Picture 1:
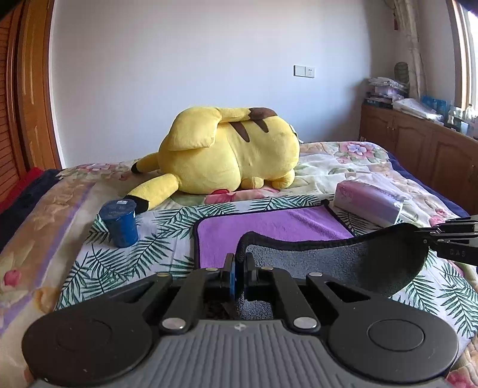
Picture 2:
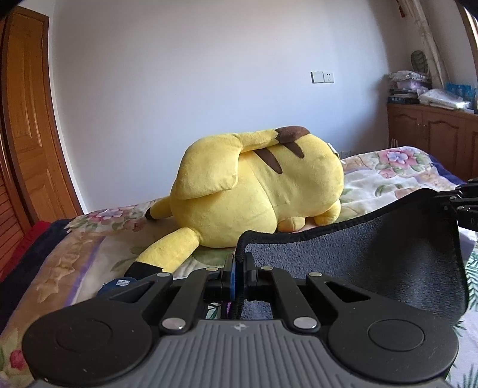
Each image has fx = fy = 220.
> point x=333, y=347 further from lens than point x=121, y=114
no
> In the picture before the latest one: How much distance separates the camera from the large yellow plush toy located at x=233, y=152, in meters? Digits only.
0.519
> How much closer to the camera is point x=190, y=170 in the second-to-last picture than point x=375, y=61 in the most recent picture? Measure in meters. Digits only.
0.657
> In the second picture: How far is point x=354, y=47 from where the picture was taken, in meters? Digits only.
1.097
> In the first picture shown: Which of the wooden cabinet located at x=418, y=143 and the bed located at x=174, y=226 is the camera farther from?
wooden cabinet
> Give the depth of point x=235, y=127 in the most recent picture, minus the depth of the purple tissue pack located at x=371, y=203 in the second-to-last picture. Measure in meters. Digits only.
0.902
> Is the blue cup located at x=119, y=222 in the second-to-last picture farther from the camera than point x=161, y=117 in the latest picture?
no
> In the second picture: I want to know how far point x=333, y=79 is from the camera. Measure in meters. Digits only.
1.200
